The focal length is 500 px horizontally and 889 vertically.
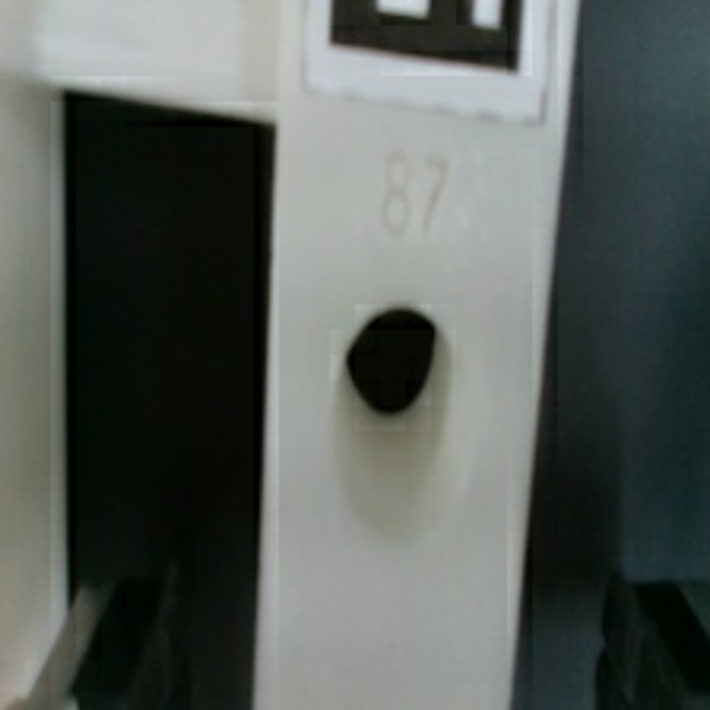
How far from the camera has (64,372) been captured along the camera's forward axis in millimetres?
86

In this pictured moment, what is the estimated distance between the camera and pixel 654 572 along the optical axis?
90 mm

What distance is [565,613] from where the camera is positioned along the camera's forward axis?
0.298ft

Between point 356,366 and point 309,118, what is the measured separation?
0.035m

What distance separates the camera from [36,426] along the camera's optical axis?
8.3 cm

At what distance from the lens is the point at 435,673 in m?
0.061

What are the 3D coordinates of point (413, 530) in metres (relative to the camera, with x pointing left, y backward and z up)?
(-0.006, -0.060, -0.012)

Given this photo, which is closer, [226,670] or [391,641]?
[391,641]

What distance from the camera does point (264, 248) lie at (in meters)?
0.084

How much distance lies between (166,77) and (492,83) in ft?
0.127

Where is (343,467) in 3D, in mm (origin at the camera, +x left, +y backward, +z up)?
(2, -60, -8)

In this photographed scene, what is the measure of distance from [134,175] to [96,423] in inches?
0.99

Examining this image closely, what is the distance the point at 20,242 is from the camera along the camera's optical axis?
76mm

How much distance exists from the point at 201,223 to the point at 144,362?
17mm

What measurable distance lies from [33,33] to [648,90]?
89 mm

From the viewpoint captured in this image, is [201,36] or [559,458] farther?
[559,458]

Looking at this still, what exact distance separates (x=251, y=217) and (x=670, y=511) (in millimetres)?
78

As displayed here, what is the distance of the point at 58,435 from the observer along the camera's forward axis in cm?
8.7

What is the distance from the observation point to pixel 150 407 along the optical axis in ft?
0.285

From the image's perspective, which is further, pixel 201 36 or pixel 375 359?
pixel 375 359

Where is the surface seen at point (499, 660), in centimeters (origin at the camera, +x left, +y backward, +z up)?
(-1.7, -6.0, -2.1)
